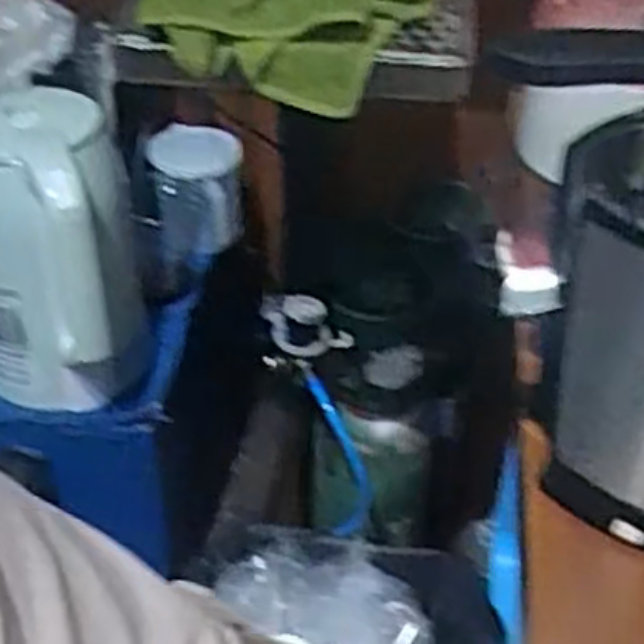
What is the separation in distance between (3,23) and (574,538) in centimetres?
78.0

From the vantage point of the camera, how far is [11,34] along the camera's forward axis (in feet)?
3.450

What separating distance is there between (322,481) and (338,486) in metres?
0.022

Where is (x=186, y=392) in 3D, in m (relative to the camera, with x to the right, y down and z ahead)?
(-0.158, 0.083, 1.184)

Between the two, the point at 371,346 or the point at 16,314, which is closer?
the point at 16,314

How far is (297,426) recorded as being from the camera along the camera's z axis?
1.141 m

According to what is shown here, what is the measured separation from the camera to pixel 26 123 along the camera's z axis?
0.852 metres

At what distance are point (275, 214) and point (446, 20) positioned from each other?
43.2cm

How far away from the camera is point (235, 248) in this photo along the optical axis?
1.111 metres

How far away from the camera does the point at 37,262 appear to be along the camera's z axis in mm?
852

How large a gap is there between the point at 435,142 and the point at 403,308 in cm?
16.1

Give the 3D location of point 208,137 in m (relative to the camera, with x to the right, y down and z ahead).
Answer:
(-0.119, -0.193, 1.068)

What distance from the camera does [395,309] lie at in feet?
3.281

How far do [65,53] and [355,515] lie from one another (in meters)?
0.587

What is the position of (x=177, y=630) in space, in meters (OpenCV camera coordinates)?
(-0.038, 0.081, 0.265)

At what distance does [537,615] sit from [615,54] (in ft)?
1.130

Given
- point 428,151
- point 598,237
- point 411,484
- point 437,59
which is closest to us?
point 598,237

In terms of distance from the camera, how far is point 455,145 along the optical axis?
983 millimetres

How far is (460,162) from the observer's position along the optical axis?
999 mm

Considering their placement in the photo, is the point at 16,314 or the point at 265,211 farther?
the point at 265,211

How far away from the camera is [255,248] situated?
43.74 inches

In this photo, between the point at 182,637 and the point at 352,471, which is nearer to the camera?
the point at 182,637

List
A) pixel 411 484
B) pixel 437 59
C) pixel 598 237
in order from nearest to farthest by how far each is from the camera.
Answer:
pixel 598 237 → pixel 437 59 → pixel 411 484
